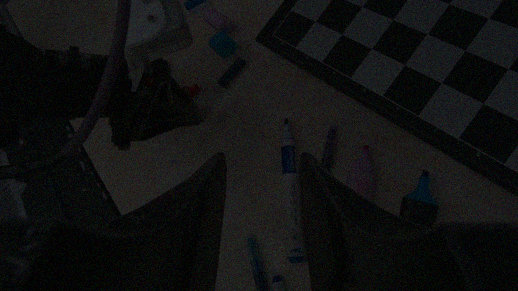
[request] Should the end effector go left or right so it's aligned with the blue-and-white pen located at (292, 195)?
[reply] right
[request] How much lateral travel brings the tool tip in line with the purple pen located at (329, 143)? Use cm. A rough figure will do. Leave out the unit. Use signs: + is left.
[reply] -6
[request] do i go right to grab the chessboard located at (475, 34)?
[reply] Yep
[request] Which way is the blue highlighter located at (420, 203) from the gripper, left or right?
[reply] right
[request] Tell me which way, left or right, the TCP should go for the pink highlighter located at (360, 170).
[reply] right
